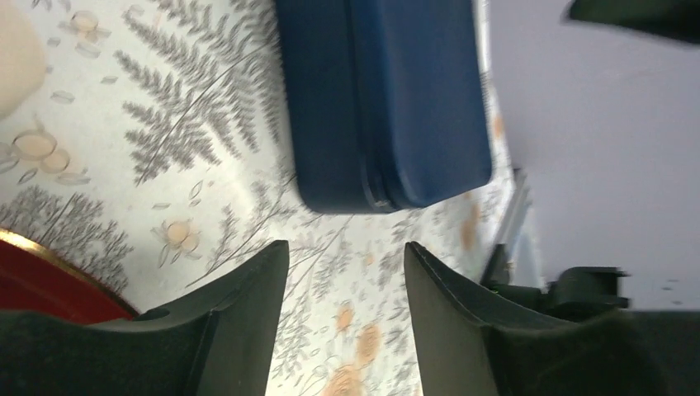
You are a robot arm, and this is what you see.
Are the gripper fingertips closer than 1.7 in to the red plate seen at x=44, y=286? no
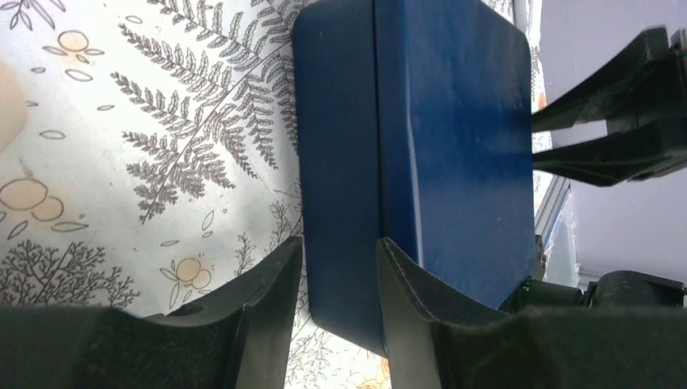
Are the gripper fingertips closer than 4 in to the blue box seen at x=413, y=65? yes
